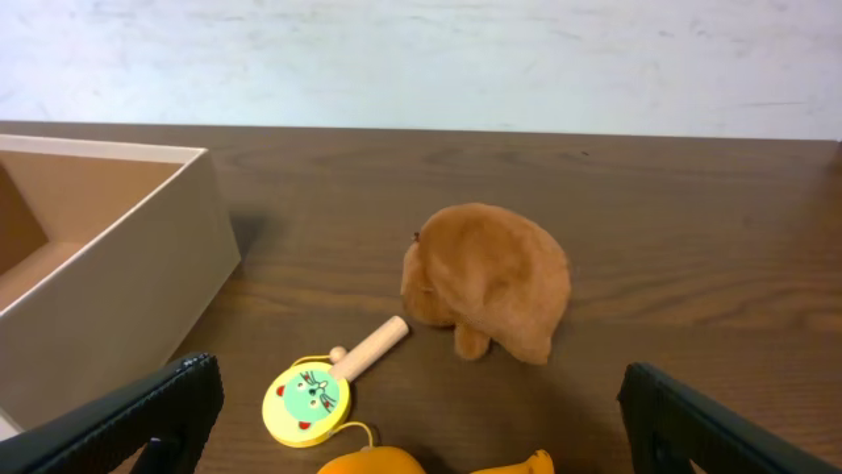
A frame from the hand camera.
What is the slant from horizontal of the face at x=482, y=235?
31°
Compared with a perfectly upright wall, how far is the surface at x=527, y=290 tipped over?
29°
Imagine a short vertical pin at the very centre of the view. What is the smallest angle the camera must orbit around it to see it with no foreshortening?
36°
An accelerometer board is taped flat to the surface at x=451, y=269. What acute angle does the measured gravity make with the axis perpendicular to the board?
61°
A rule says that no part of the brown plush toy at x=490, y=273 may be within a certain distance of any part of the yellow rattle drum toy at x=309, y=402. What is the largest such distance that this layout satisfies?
0.3 inches
